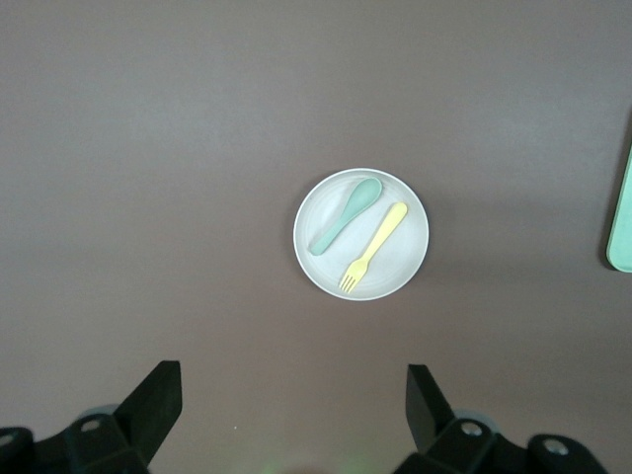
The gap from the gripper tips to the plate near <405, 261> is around 45 cm.
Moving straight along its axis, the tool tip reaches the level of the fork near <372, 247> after 42 cm.
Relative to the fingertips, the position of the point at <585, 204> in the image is higher.
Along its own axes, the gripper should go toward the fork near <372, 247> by 9 cm to the right and 2 cm up.
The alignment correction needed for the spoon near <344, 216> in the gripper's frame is 5 cm to the right and 6 cm up.
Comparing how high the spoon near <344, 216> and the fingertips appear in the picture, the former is higher.
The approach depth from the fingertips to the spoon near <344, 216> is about 41 cm.
